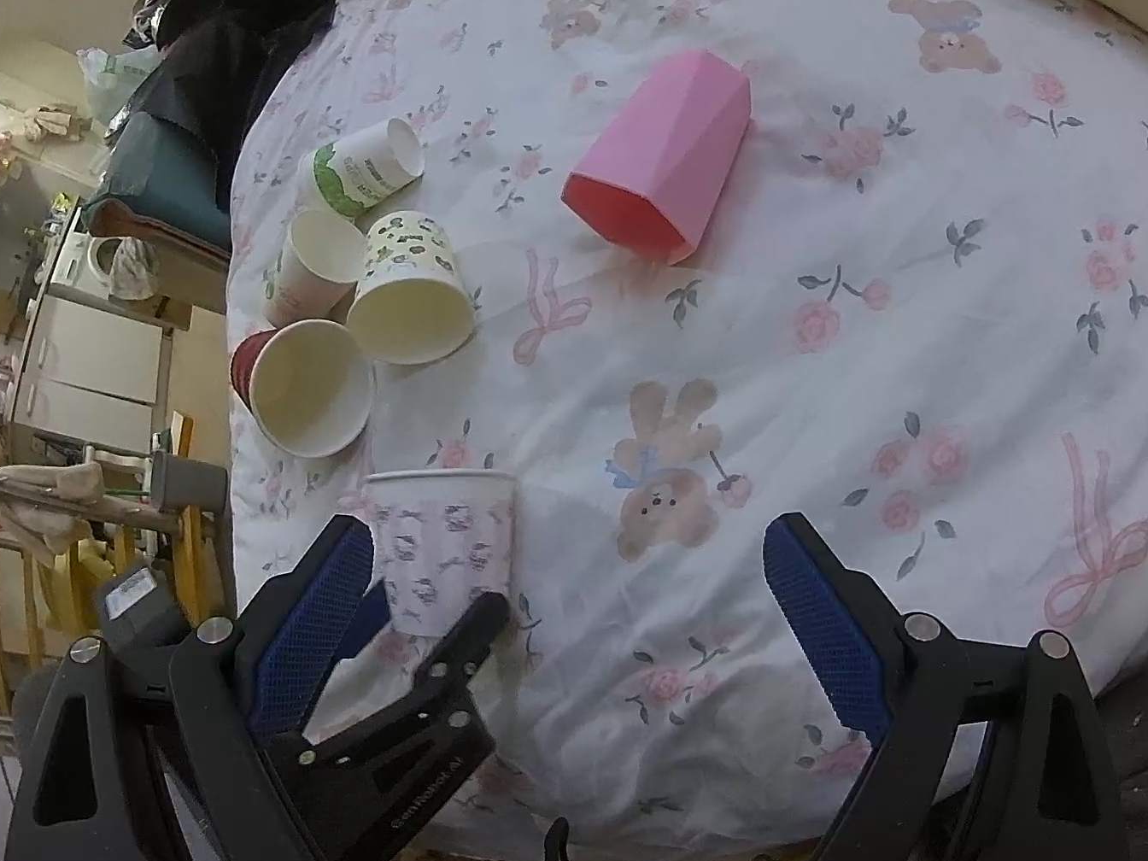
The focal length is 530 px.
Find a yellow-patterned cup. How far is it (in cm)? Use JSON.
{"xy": [410, 311], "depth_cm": 27.3}
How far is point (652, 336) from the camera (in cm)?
23.7
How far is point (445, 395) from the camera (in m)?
0.297
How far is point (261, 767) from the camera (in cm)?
4.3
